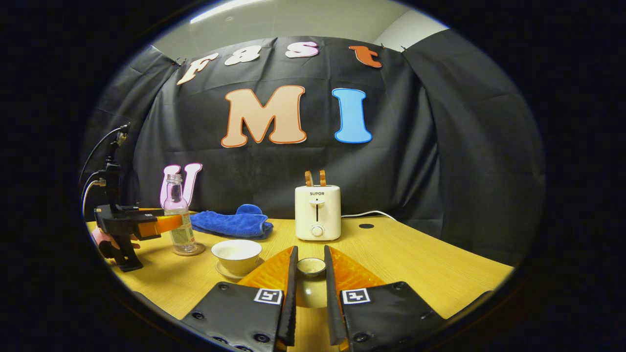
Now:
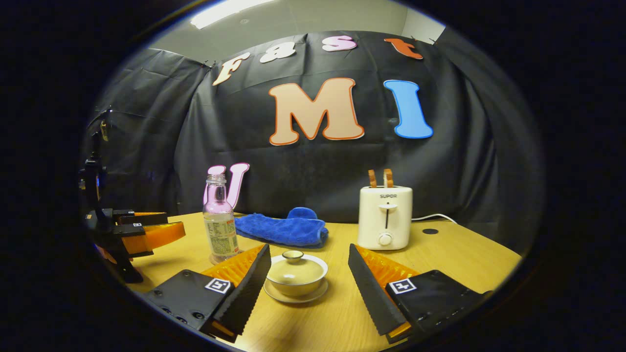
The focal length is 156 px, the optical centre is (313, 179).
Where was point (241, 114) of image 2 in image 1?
[199, 115]
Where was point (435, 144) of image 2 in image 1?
[373, 148]
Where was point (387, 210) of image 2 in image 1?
[316, 205]
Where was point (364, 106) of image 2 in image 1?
[310, 112]
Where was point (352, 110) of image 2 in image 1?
[297, 116]
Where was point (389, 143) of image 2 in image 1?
[329, 147]
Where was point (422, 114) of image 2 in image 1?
[364, 120]
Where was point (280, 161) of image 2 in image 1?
[230, 161]
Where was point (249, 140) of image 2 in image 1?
[203, 141]
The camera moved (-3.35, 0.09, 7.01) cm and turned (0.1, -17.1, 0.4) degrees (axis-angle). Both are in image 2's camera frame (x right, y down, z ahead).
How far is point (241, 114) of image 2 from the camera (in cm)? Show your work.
Same point in image 1: (199, 115)
Lens distortion: too large to triangulate
Depth ≈ 66.2 cm
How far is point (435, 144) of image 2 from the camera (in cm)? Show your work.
Same point in image 1: (373, 148)
Lens distortion: too large to triangulate
Depth ≈ 46.2 cm
